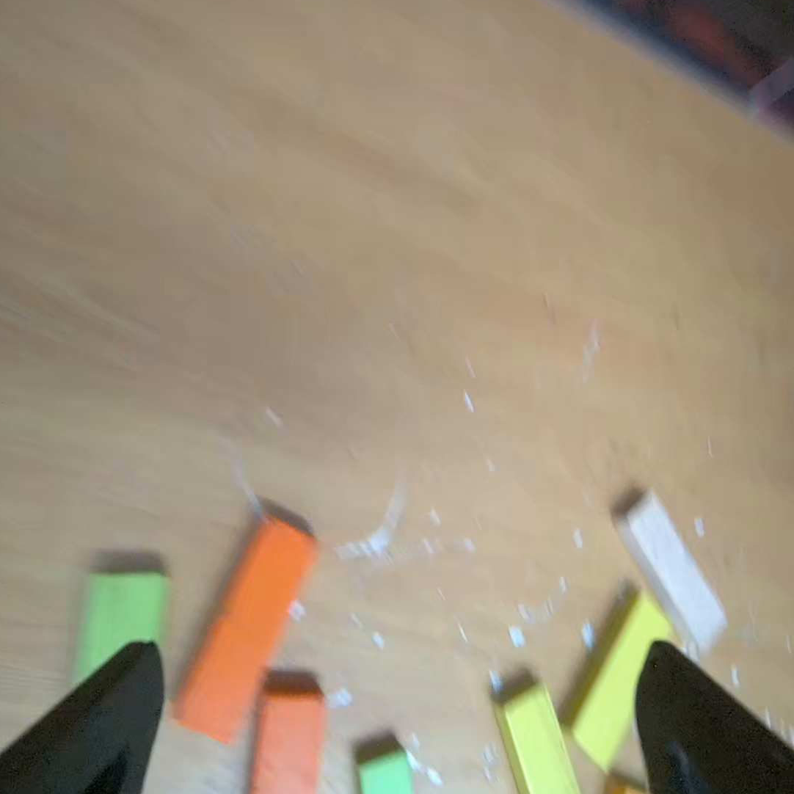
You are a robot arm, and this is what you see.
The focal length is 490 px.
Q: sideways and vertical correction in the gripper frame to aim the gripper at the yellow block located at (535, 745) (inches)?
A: 3.1 inches right / 7.5 inches down
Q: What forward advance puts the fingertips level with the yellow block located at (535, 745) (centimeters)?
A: 9.2 centimeters
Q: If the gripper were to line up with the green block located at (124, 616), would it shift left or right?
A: left
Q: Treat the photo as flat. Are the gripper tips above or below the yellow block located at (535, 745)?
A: above
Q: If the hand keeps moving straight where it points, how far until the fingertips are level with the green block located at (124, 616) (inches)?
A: 3.5 inches
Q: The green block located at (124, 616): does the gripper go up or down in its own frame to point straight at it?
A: down
